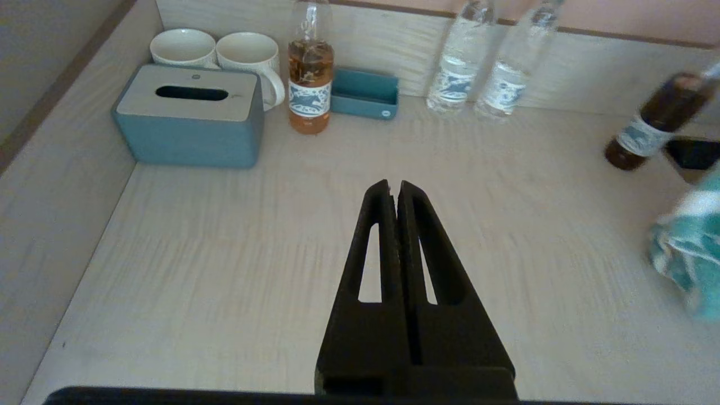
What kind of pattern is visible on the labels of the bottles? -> A blue and white printed design.
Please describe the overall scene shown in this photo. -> A black gripper extends over a pale, wood-grained surface with a raised edge along the back and left side. Mugs, a box with a slot in its lid, a small open tray and several labelled bottles stand towards the back. A piece of fabric lies at the right edge, and the middle of the surface is largely clear.
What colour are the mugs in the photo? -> The mugs are white.
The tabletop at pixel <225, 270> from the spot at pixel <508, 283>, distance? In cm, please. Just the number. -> 35.2
